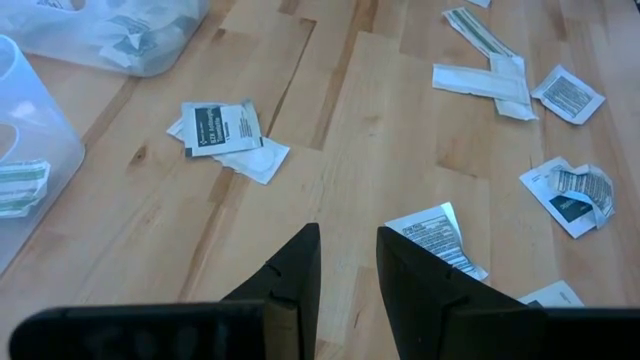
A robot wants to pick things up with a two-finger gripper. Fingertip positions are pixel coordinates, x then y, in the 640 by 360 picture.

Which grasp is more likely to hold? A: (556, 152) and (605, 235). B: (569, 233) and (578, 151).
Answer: B

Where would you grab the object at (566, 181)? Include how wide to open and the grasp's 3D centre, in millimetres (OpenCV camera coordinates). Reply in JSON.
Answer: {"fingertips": [[533, 169], [627, 214]], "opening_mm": 72, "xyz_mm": [197, 6, 246]}

